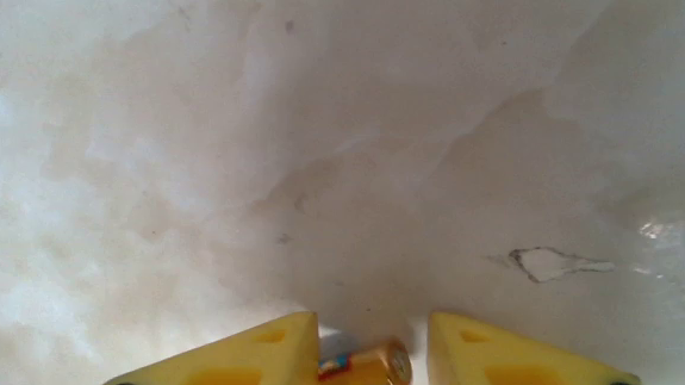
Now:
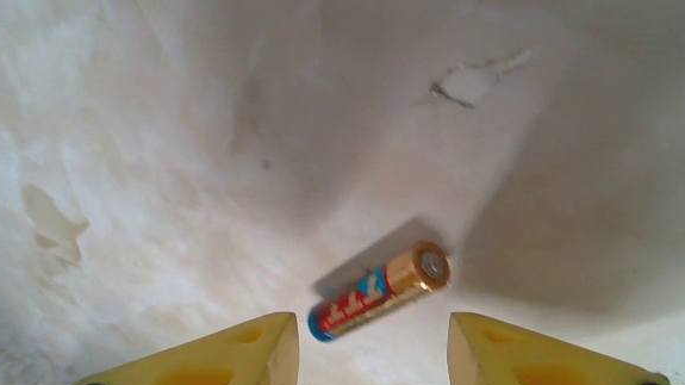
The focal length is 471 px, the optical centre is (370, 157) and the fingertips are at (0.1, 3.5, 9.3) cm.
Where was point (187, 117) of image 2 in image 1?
[220, 154]
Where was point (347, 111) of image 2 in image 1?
[414, 233]
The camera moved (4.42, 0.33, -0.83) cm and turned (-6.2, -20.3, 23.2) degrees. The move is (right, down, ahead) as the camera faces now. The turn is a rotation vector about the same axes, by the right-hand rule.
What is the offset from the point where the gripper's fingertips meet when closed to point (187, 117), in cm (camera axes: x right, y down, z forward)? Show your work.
Same point in image 1: (220, 154)
Lens distortion: small
Without the rotation = (220, 154) rotated by (6.2, 20.3, -23.2) degrees = (388, 129)
Shift in x = 388 − 187 = 201 px
Pixels from centre = 388 − 370 = 18 px
Depth = (focal length × move right − pixels from centre × move ahead) / shift = (471 × 4.42 − 18 × (-0.83)) / 201 = (2081.82 − (-14.94)) / 201 = 2096.76 / 201 = 10.4 cm
Right of the camera = (x − centre x) × depth / focal length = (187 − 370) × 10.4 / 471 = -4.0 cm
Down from the camera = (y − centre y) × depth / focal length = (117 − 157) × 10.4 / 471 = -0.9 cm
From the fingertips = (right, down, depth) − fingertips = (-4.0, -0.9, 10.4) − (0.1, 3.5, 9.3) = (-4.1, -4.4, 1.1) cm
Between the fingers? no
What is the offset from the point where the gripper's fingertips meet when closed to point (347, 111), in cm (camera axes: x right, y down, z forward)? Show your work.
Same point in image 1: (414, 233)
Lens distortion: small
Without the rotation = (414, 233) rotated by (6.2, 20.3, -23.2) degrees = (610, 126)
Shift in x = 610 − 347 = 263 px
Pixels from centre = 610 − 370 = 240 px
Depth = (focal length × move right − pixels from centre × move ahead) / shift = (471 × 4.42 − 240 × (-0.83)) / 263 = (2081.82 − (-199.2)) / 263 = 2281.02 / 263 = 8.7 cm
Right of the camera = (x − centre x) × depth / focal length = (347 − 370) × 8.7 / 471 = -0.4 cm
Down from the camera = (y − centre y) × depth / focal length = (111 − 157) × 8.7 / 471 = -0.8 cm
From the fingertips = (right, down, depth) − fingertips = (-0.4, -0.8, 8.7) − (0.1, 3.5, 9.3) = (-0.5, -4.3, -0.6) cm
Between the fingers? no
